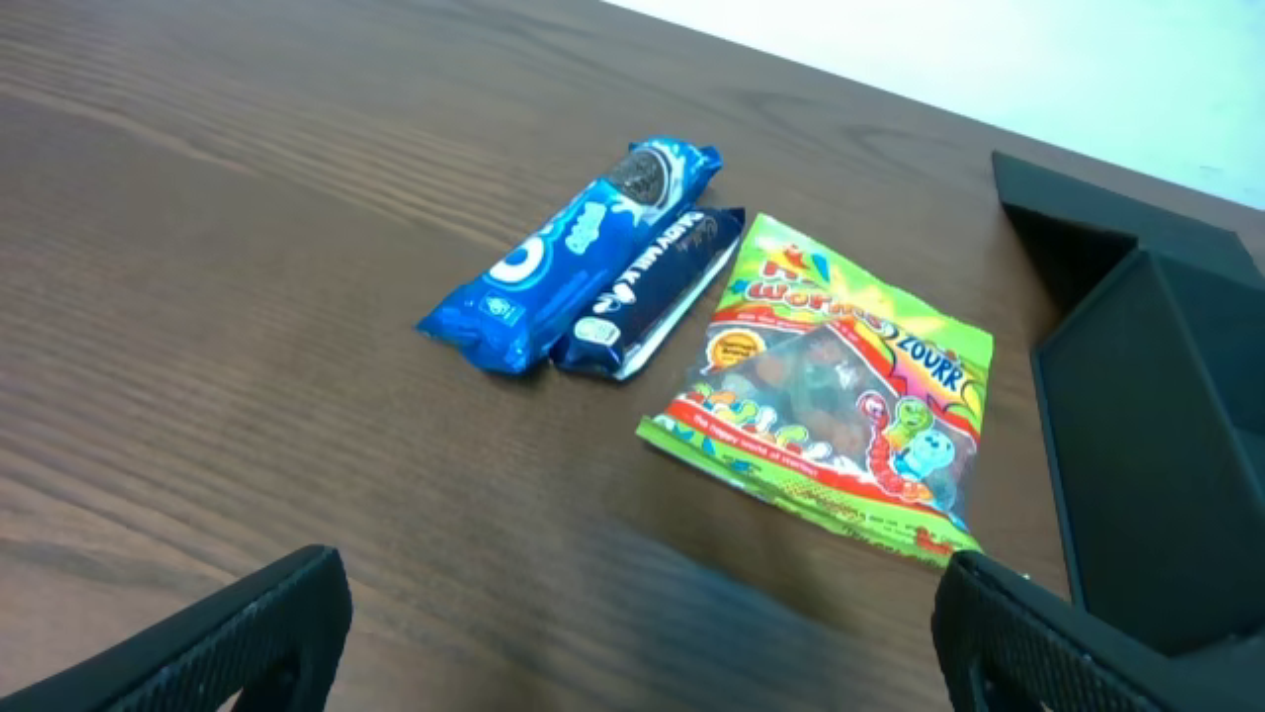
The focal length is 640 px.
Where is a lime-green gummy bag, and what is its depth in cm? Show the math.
Pixel: (831, 386)
Endpoints: (708, 330), (971, 462)
Size in the image = √((971 − 708)² + (462 − 330)²) = 294 px
Actual size ≈ 12.7 cm
Distance = focal length × actual size / size in the image = 640 × 12.7 / 294 = 27.6 cm
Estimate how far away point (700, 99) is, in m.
0.471
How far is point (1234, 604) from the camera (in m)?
0.194
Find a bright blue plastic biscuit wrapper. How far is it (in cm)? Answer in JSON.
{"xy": [564, 250], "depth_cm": 27.1}
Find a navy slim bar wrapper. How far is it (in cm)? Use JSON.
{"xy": [643, 297], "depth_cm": 28.5}
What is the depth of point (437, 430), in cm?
25.0
